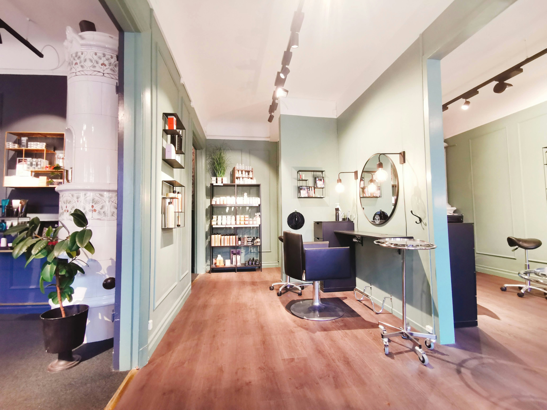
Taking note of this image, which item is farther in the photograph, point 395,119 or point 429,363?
point 395,119

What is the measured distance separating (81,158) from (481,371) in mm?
3716

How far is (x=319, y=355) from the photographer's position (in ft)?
6.98

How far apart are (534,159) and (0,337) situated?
7.45 m

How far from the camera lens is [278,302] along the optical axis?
351 centimetres

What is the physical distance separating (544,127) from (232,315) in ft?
18.2

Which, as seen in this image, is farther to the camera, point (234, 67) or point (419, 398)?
point (234, 67)

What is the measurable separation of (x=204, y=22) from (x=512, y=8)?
3.29m

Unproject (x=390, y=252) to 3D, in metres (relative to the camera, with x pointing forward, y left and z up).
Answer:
(3.03, -1.46, -0.59)

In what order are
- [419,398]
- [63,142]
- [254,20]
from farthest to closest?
[63,142]
[254,20]
[419,398]

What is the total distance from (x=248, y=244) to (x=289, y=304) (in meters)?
2.29

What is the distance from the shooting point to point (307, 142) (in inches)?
182

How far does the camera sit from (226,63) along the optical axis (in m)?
3.60

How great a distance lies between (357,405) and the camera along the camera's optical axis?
61.1 inches

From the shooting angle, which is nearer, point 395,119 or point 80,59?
point 80,59

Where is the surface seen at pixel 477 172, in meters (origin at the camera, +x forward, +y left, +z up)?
(4.96, -4.15, 0.67)

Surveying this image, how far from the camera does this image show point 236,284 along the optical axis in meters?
4.48

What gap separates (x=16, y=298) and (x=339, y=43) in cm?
533

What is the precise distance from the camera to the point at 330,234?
12.6 ft

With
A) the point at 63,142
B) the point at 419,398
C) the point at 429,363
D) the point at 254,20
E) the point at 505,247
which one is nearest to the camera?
the point at 419,398

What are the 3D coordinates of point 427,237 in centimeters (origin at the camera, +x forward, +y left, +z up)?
(244, -154, -32)

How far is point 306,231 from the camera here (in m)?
4.48

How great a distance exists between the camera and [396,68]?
9.70ft
